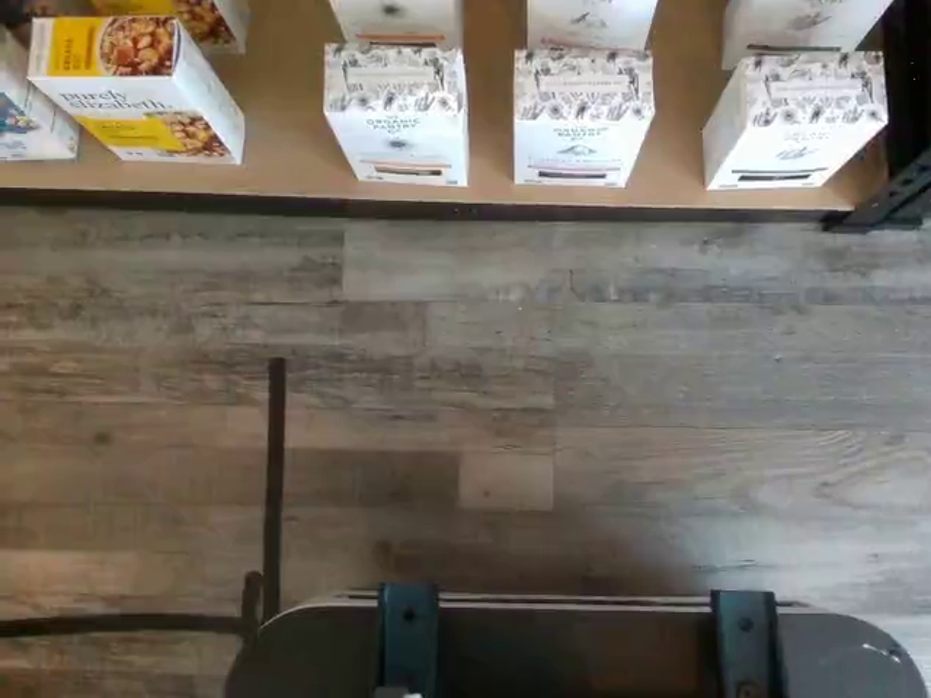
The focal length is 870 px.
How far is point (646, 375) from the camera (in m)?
0.986
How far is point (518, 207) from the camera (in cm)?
96.6
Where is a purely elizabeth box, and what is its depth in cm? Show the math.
Pixel: (133, 82)
Opposite edges: (30, 82), (226, 91)
Span in pixels = sqrt((226 - 30)**2 + (91 - 82)**2) = 196 px
Real span ~ 18.0 cm
Depth = focal length * real span / span in pixels = 870 * 18.0 / 196 = 79.9 cm
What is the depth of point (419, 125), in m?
0.800
